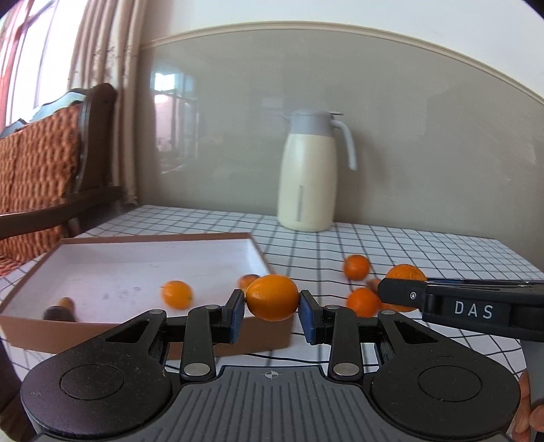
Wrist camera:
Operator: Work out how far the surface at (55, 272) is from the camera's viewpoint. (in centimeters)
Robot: 28.0 centimetres
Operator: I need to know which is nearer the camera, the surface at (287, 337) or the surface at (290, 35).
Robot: the surface at (287, 337)
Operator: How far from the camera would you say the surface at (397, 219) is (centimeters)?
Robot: 65.2 centimetres
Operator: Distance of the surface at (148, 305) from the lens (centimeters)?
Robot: 27.6 centimetres
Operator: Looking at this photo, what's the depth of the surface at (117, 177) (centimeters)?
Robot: 68.8 centimetres
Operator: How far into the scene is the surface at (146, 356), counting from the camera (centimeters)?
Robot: 6.1 centimetres
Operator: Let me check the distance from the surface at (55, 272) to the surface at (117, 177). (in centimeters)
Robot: 50.1 centimetres
